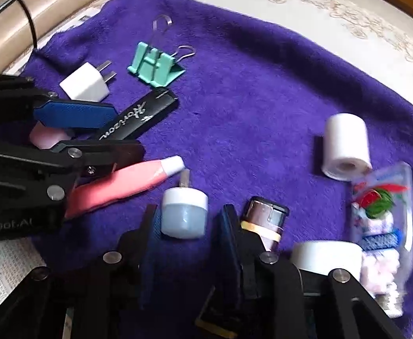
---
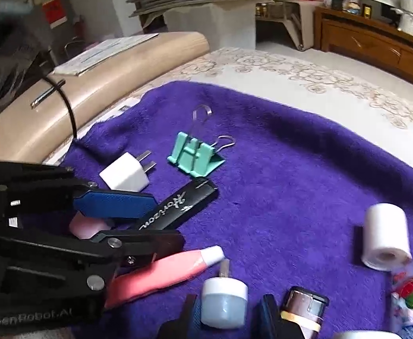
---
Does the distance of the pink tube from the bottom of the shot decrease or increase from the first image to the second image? decrease
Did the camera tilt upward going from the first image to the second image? yes
